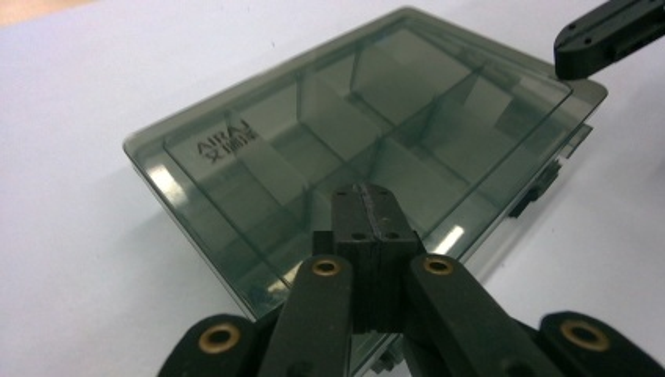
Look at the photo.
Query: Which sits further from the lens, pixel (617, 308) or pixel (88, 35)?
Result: Pixel (88, 35).
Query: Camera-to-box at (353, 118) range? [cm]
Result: 17.6 centimeters.
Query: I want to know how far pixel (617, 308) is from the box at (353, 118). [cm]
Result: 17.0 centimeters.
